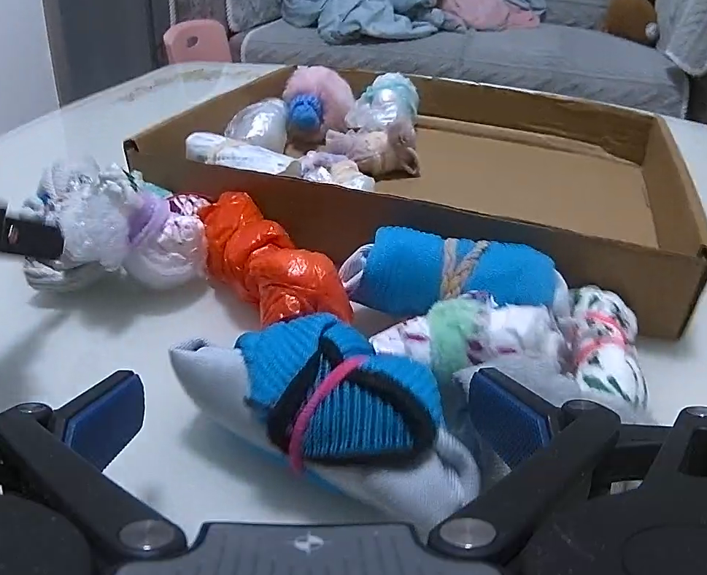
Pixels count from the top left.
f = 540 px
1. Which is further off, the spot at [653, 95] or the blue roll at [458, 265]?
The spot at [653, 95]
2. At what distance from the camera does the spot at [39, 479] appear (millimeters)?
About 65 mm
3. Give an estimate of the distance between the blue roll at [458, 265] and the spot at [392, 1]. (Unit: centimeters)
About 129.6 cm
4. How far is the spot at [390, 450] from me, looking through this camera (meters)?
About 0.137 m
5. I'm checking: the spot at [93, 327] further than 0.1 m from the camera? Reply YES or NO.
YES
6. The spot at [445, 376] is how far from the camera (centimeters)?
About 17.4 cm
